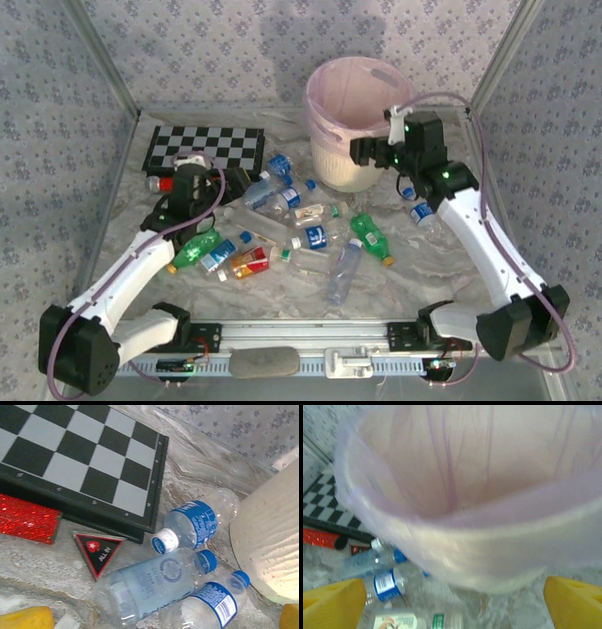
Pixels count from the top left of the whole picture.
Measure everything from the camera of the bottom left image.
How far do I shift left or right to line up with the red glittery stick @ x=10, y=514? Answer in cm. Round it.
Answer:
Approximately 15 centimeters to the left.
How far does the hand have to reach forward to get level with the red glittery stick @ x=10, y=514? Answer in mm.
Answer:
132 millimeters in the pointing direction.
